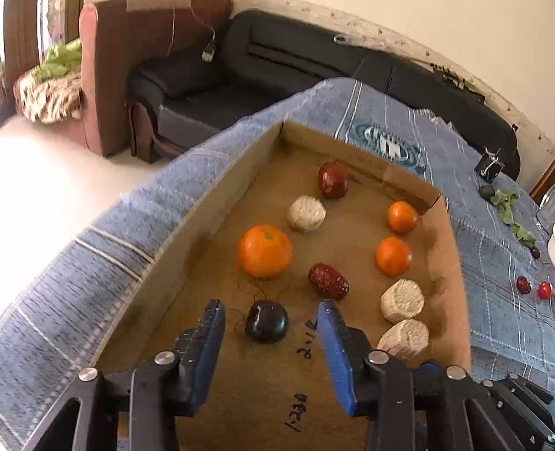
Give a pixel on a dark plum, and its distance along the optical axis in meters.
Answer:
[266, 320], 0.142 meters

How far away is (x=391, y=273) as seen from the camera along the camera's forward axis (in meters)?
0.202

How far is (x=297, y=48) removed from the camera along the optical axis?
47.31 inches

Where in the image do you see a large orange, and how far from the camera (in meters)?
(264, 250), 0.165 meters

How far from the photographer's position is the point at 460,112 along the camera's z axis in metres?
1.047

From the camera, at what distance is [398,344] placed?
0.139m

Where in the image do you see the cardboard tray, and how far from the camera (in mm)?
(204, 223), 176 mm

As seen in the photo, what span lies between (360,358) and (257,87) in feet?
4.873

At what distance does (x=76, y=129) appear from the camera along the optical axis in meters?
1.224

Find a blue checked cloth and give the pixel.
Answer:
(504, 327)

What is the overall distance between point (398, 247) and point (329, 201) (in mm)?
82

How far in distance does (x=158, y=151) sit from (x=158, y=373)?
4.678 feet

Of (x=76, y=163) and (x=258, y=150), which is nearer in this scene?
(x=258, y=150)

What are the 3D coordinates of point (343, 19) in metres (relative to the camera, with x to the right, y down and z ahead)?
(0.390, -1.211, 1.192)

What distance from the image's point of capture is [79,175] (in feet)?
3.862

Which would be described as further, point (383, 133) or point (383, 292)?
point (383, 133)

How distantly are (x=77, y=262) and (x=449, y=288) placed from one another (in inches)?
11.52

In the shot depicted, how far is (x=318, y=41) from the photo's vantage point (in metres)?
1.156

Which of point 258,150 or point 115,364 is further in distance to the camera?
point 258,150

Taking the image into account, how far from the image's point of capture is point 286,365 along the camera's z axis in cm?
14.3

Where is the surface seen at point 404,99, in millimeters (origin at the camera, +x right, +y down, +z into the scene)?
(634, -634, 1126)
